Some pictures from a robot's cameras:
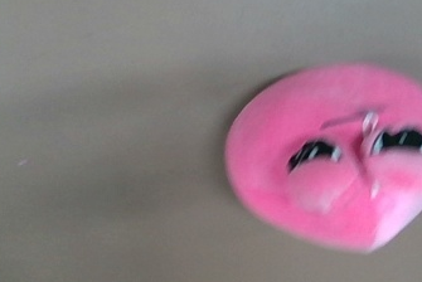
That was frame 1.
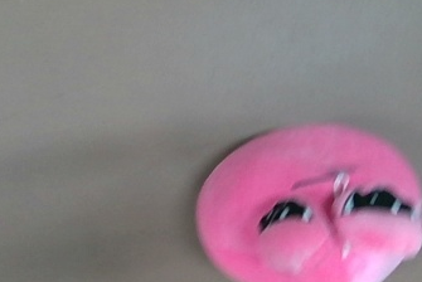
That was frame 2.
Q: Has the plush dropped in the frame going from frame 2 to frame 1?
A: no
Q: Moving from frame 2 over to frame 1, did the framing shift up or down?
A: down
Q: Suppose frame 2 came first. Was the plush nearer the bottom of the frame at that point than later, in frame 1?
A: yes
